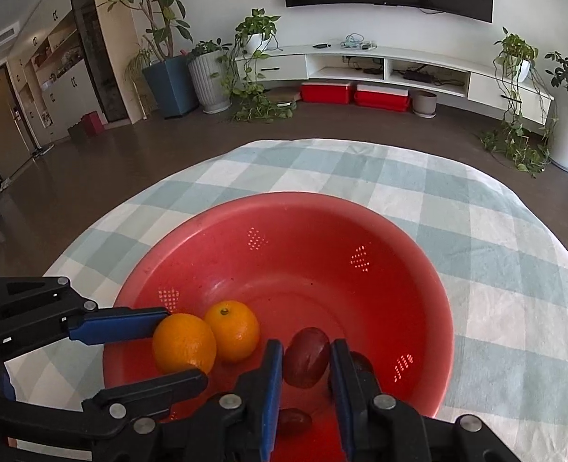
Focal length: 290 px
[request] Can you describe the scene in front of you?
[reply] A red colander holding some orange citrus fruit and dark red oval fruits sits on a table with a checked cloth. Black and blue gripper fingers reach in over the colander. Behind the table is a room with potted plants and a long, low white cabinet along the wall.
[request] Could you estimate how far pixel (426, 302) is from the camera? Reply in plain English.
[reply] It's roughly 5.2 in from the lens.
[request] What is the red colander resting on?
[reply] The red colander is on a table covered with a checked cloth.
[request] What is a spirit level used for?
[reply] A spirit level is used to check whether a surface is perfectly horizontal or vertical.
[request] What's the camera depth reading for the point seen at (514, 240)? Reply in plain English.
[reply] The point seen at (514, 240) sits about 8.6 in away.
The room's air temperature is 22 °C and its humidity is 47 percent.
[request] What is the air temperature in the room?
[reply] 22 °C
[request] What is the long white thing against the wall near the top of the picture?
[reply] It is a long, low white cabinet with open shelves and drawers.
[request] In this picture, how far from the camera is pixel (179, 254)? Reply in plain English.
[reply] Depth: 7.6 in.
